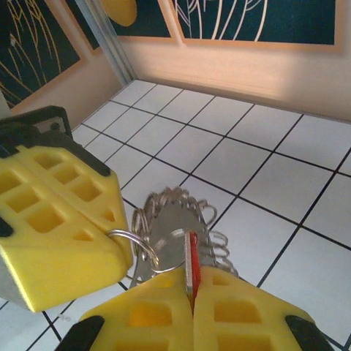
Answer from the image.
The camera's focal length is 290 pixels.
nearer the camera? the key at (190, 263) or the surface at (287, 209)
Reply in plain English.
The key at (190, 263) sits closer.
If I drew a straight line from the key at (190, 263) to the surface at (287, 209), how long would it be (inches)? Reply in plain English.
They're about 13.3 inches apart.
is the surface at (306, 135) further away than 30 inches from cam
Answer yes or no.
No
From the camera's point of view, which is nearer: the surface at (43, 86) or the surface at (70, 183)? Reply in plain English.
The surface at (70, 183) sits closer.
In this picture, how far from the camera is the surface at (123, 258) (inches)? Reply in plain English.
3.9 inches or so.
Which is the far one, the surface at (278, 210) or the surface at (63, 270)? Reply in plain English.
The surface at (278, 210) lies farther out.
how far is it the surface at (123, 258) to the surface at (70, 183)
Give it in inches. Reply in plain English.
I get 1.5 inches.
How distant is the surface at (278, 210) from the surface at (63, 270) (inches)? Reply in plain English.
It comes to 13.5 inches.
